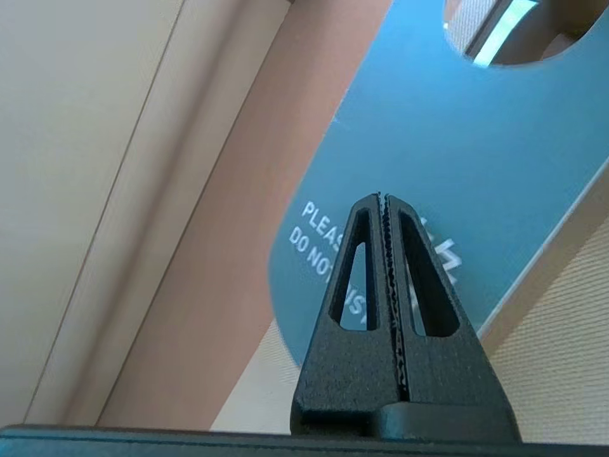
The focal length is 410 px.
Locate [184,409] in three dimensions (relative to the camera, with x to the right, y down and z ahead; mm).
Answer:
(-135, 206, 477)

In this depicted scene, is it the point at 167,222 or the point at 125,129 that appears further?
the point at 167,222

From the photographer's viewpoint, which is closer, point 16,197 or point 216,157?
point 16,197

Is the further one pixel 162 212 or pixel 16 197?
pixel 162 212

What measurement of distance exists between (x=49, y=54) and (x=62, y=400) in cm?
46.1

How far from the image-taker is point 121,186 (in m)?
0.461

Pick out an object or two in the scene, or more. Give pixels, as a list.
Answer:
- sign [461,139]

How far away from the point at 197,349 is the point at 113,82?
0.292m

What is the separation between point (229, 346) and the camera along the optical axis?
421 millimetres

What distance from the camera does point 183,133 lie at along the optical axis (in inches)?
18.47

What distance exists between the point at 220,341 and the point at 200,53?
294 mm

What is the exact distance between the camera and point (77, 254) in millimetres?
479

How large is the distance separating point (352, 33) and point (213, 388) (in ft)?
1.203

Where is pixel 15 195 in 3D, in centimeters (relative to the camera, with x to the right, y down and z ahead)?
(-27.9, -3.2, 42.1)

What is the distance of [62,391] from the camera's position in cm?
58.0

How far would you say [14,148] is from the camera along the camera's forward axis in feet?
1.308

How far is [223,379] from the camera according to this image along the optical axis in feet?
1.372

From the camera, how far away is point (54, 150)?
41.3cm
